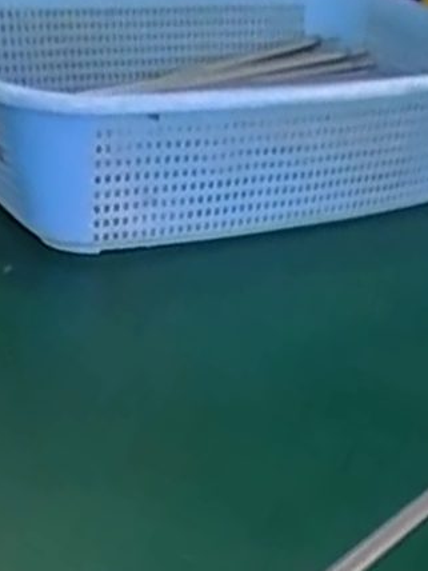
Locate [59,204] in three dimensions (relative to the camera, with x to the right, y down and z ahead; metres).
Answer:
(-0.072, -0.037, 0.475)

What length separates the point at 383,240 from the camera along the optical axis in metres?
0.576

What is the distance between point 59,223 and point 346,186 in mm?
161

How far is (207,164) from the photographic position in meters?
0.488

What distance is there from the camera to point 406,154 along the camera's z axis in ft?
1.780

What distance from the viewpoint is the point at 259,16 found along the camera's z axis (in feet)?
2.258

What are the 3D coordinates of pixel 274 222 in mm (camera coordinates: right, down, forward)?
(34, -34, 534)

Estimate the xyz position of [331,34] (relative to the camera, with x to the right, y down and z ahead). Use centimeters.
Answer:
(8.2, -17.0, 67.8)

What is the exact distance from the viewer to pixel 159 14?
65.7 centimetres

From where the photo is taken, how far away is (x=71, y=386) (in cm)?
101.0

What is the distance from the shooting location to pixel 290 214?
535 millimetres

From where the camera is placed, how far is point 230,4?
0.679 meters

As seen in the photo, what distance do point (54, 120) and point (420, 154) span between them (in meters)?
0.215

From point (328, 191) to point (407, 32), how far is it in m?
0.162

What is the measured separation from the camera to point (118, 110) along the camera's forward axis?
17.59 inches
